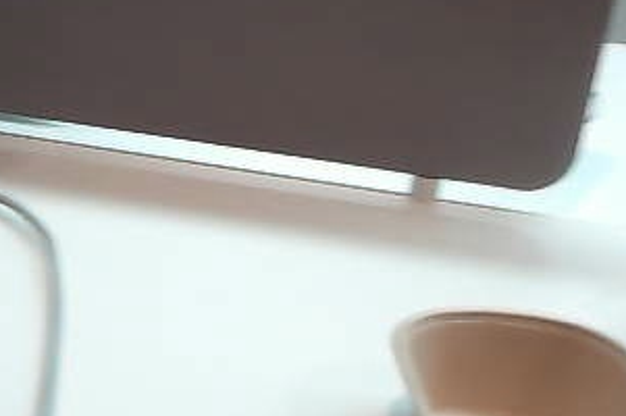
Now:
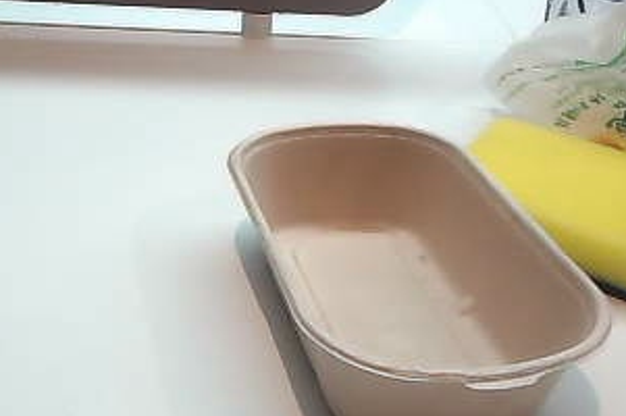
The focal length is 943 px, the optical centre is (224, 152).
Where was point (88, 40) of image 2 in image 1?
[258, 187]
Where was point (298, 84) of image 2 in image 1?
[463, 256]
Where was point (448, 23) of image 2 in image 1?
[625, 208]
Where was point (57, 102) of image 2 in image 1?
[224, 248]
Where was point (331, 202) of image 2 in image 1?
[492, 392]
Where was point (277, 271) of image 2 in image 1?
out of view
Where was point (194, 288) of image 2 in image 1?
out of view
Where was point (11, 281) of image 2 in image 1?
out of view
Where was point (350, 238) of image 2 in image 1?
out of view
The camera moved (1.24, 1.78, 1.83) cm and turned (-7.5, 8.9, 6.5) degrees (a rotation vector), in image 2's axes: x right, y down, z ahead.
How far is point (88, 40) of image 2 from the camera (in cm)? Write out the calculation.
In image 1: (258, 187)
Lens distortion: small
Corrected for the turn = (258, 187) rotated by (7.5, -8.9, -6.5) degrees = (108, 67)
Parallax in y = 67 − 40 = 27 px
Pixels from centre = 67 − 152 = -85 px
Depth = (focal length × move down − pixels from centre × move ahead) / parallax = (943 × 1.78 − (-85) × 1.83) / 27 = (1678.54 − (-155.55)) / 27 = 1834.09 / 27 = 67.9 cm
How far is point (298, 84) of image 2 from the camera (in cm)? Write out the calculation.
In image 1: (463, 256)
Lens distortion: small
Corrected for the turn = (463, 256) rotated by (7.5, -8.9, -6.5) degrees = (314, 112)
Parallax in y = 112 − 84 = 28 px
Pixels from centre = 112 − 152 = -40 px
Depth = (focal length × move down − pixels from centre × move ahead) / parallax = (943 × 1.78 − (-40) × 1.83) / 28 = (1678.54 − (-73.2)) / 28 = 1751.74 / 28 = 62.6 cm
